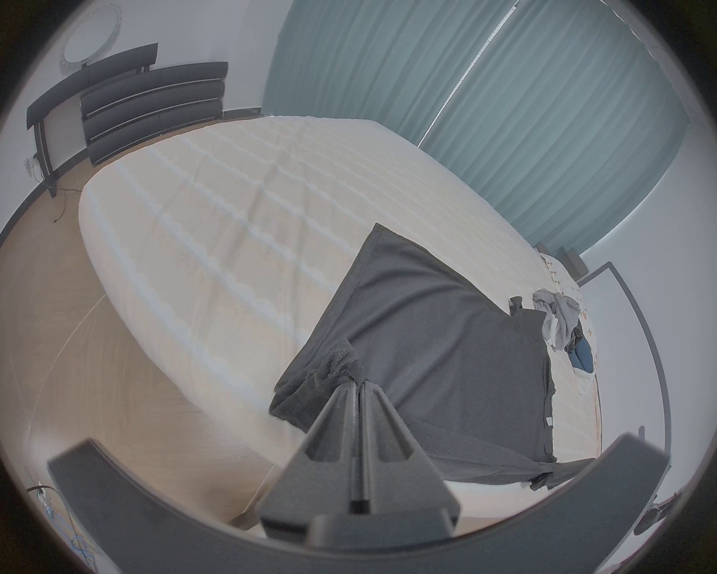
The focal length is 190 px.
[request] Now find how far the spot at (441,179) is from the spot at (378,174). (Unit: cm)
[reply] ~48.3cm
[request] Depth estimate for the spot at (416,324), please. (Unit: cm)
[reply] ~26.2cm
[request] Tell me how far into the scene the spot at (378,174) sits, measured from the camera. (Unit: cm)
[reply] ~49.3cm
[request] Quick one: depth of the spot at (509,178) in cm?
[reply] ~110.7cm
[request] From where the camera is, is the spot at (441,179) the more distant one compared to the spot at (361,135)?
[reply] yes
